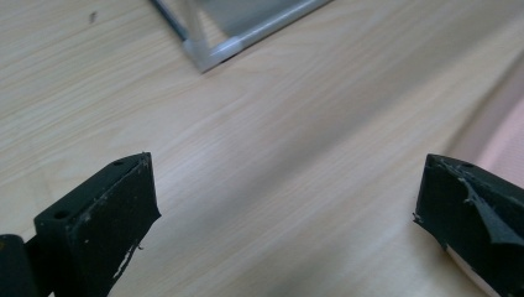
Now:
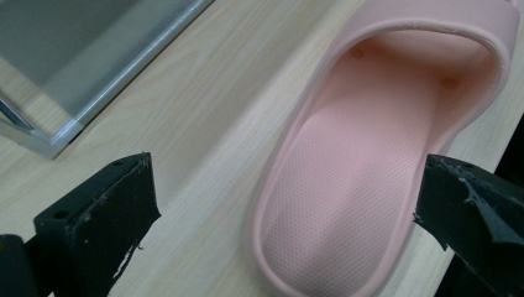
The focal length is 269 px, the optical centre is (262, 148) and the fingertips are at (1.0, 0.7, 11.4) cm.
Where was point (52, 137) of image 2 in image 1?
[212, 49]
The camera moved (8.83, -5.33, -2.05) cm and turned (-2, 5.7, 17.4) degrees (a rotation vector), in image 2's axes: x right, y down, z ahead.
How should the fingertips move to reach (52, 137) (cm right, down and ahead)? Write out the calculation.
Match in image 1: (212, 49)
Lens distortion: small
With the camera's turn undone = (212, 49) rotated by (2, -5.7, -17.4) degrees = (153, 60)
Parallax in x = 153 - 52 = 101 px
Pixels from centre = 153 - 262 = -109 px
Depth = (focal length * move right - pixels from centre * move ahead) / parallax = (269 * 8.83 - (-109) * (-2.05)) / 101 = (2375.27 - 223.45) / 101 = 2151.82 / 101 = 21.3 cm
Right of the camera: about -16.8 cm
Down from the camera: about -0.9 cm
Offset = (right, down, depth) - fingertips = (-16.8, -0.9, 21.3) - (1.0, 0.7, 11.4) = (-17.8, -1.6, 9.9) cm
Between the fingers? no
